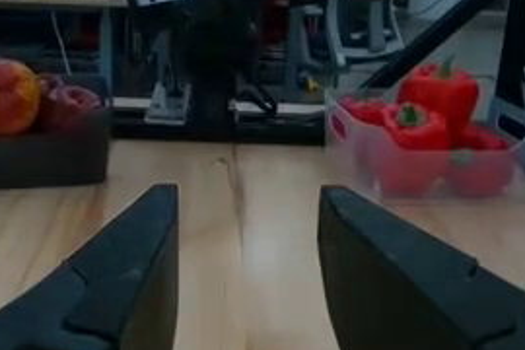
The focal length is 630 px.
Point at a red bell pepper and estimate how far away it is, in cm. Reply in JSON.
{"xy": [436, 86], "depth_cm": 62.9}
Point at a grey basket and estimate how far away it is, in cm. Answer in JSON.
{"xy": [34, 160], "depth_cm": 60.3}
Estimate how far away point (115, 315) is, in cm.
6.2
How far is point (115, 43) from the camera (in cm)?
334.7
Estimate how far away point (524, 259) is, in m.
0.508
